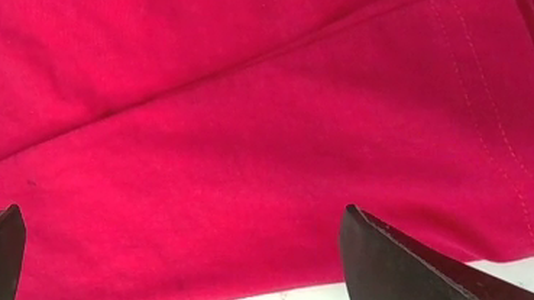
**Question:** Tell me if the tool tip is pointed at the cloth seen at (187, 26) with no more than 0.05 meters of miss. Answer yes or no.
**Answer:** Yes

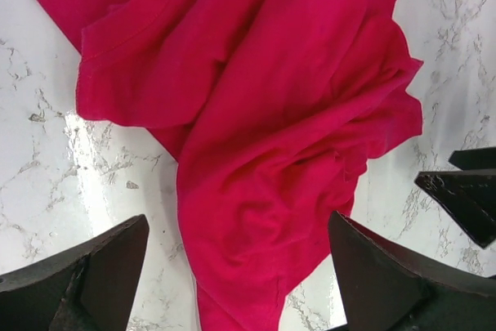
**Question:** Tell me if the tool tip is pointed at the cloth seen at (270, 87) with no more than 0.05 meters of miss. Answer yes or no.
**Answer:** Yes

